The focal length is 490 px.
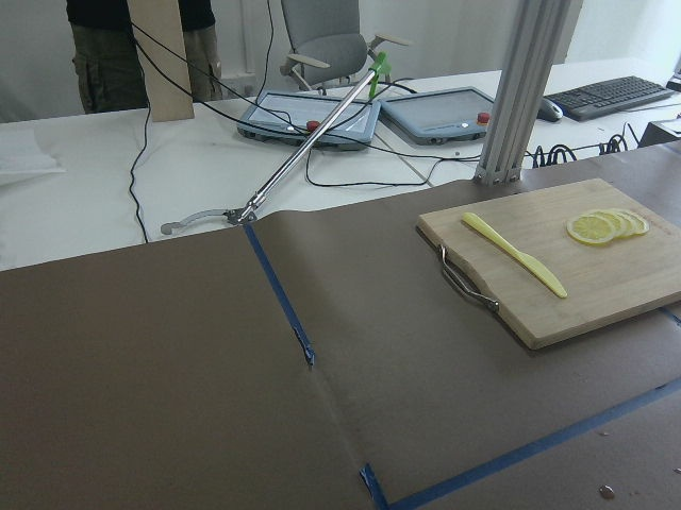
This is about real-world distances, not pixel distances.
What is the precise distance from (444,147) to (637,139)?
491mm

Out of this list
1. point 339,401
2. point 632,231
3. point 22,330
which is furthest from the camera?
point 632,231

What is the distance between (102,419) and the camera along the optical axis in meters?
0.419

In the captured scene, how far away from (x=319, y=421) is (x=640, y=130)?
1.209 m

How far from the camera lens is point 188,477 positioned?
0.383m

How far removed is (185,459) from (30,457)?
12.2 centimetres

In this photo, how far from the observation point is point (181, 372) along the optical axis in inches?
18.12

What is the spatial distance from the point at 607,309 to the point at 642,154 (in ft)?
1.613

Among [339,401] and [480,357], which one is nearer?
[339,401]

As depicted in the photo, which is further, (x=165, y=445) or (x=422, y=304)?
(x=422, y=304)

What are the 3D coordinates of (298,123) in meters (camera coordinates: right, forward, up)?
(-0.093, 1.076, 0.292)

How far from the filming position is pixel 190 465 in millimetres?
391

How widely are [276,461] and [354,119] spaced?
86.3cm

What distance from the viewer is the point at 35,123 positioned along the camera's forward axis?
1087 millimetres

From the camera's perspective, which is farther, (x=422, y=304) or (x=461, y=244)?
(x=461, y=244)

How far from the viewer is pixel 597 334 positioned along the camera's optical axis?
20.74 inches

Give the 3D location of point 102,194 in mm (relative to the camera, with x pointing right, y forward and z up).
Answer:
(-424, 880, 112)

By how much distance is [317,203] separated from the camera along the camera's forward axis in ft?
2.944

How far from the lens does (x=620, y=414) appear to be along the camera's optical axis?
448 millimetres

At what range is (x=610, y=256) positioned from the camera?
0.609 meters

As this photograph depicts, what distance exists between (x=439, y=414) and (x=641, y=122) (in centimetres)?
118.9

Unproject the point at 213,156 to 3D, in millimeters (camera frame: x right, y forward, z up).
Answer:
(-260, 1009, 207)

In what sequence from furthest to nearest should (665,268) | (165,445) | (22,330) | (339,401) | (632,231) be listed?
(632,231), (665,268), (22,330), (339,401), (165,445)
